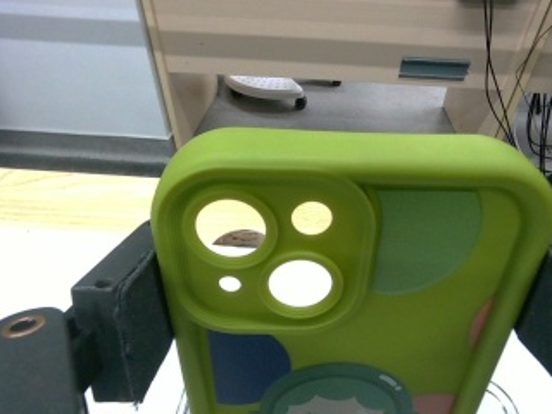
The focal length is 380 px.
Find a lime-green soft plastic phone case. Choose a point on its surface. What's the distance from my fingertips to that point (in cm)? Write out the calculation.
Where the fingertips would meet: pixel (335, 228), depth: about 11.2 cm
Lime-green soft plastic phone case: pixel (409, 256), depth: about 6.4 cm
Ahead = object depth - fingertip depth = 6.4 - 11.2 = -4.8 cm
Right of the fingertips: about 0.9 cm
Down from the fingertips: about 0.2 cm
Total distance = sqrt(ahead^2 + right^2 + down^2) = sqrt((-4.8)^2 + 0.9^2 + 0.2^2) = 4.9 cm
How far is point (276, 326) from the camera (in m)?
0.07
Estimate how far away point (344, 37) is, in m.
1.16
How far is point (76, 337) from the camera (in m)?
0.06
